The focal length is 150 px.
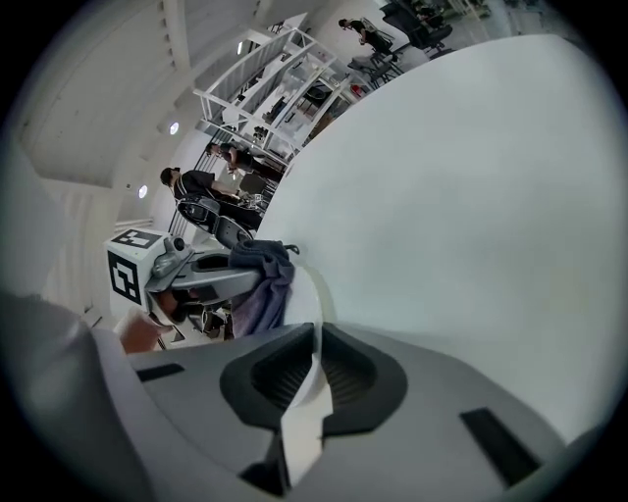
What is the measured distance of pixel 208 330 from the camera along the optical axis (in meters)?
2.170

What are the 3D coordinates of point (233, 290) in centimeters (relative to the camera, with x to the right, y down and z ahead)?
(-9.1, 4.6, 14.8)

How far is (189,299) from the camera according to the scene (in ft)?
0.448

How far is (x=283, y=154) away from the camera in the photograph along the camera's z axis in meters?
1.984

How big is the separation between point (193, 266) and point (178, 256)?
0.112ft

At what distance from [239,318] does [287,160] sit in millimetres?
2445

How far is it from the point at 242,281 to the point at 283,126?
2.055 metres

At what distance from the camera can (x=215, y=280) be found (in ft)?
0.450

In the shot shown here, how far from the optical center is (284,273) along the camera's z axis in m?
0.163

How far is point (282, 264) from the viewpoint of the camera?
166mm

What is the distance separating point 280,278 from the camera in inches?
6.46

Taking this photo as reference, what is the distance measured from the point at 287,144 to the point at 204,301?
85.63 inches

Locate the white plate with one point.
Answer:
(316,304)

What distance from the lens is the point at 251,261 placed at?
0.158 metres

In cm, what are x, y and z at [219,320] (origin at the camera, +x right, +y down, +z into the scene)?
(-184.0, 135.1, 237.7)
